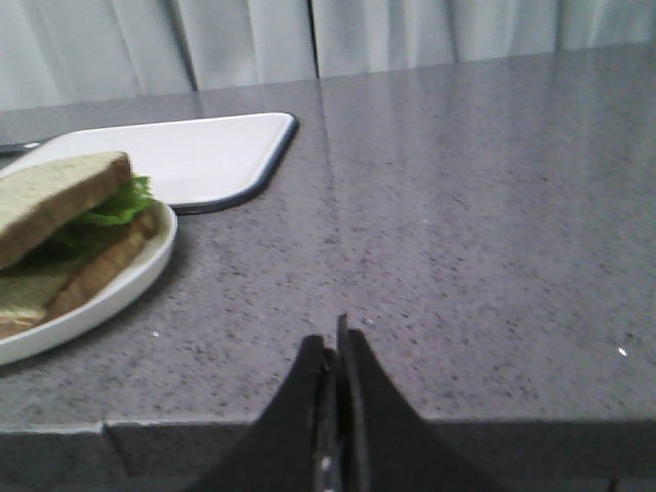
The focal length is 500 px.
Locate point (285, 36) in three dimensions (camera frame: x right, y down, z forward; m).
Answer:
(-0.057, -0.288, 0.738)

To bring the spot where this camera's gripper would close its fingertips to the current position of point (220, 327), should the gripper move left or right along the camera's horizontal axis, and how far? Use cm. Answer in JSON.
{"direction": "left", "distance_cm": 5.9}

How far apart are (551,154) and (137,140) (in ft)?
1.404

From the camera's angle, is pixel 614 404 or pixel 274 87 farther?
pixel 274 87

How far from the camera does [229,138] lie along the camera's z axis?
53.5cm

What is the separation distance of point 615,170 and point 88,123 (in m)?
0.634

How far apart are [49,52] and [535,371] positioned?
32.99 inches

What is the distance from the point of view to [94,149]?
0.567m

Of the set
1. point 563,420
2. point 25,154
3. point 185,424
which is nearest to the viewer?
point 563,420

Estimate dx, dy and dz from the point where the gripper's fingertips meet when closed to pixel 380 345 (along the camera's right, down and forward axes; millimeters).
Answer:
(24, 22, 126)

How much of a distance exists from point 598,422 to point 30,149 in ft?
2.084

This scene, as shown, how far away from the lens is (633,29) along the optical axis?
692mm

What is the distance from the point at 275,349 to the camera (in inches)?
9.87

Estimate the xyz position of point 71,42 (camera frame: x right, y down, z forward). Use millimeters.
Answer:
(-384, -290, 771)

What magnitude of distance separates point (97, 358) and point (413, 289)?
0.555 ft

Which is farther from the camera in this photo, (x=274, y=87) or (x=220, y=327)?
(x=274, y=87)

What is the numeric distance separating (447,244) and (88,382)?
21.2 centimetres

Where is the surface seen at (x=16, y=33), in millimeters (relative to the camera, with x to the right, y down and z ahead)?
(-471, -307, 777)

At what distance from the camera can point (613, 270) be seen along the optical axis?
270 millimetres

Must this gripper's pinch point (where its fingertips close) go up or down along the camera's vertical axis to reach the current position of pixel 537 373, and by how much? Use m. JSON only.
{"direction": "down", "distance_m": 0.027}

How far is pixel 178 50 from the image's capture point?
2.520ft

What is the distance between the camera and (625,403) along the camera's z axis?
197 millimetres

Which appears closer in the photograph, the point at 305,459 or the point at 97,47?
the point at 305,459

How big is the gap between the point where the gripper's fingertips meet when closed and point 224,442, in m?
0.127

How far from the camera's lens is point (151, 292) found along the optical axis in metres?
0.308

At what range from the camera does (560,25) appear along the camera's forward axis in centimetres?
70.0

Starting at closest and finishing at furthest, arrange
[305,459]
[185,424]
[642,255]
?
1. [305,459]
2. [185,424]
3. [642,255]
